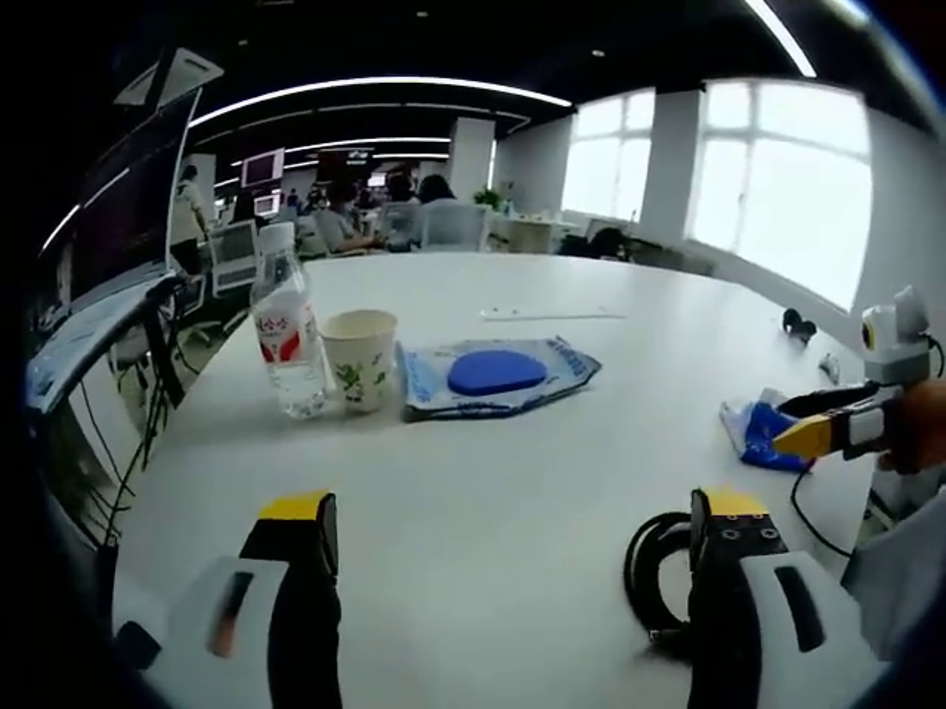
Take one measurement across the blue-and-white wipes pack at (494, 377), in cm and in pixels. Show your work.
Actual span ≈ 20.5 cm
Opposite edges: (403, 381), (594, 374)
Span in the image = √((594 − 403)² + (381 − 374)²) = 191 px
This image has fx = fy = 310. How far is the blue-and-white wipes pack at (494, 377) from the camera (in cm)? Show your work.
Depth = focal length × actual span ÷ span in the image = 310 × 20.5 ÷ 191 = 33.3 cm
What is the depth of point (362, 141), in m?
4.188
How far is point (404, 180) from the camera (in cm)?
449.0
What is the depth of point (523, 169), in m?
5.014
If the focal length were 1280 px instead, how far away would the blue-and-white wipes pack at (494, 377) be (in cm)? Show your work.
Depth = focal length × actual span ÷ span in the image = 1280 × 20.5 ÷ 191 = 137.4 cm
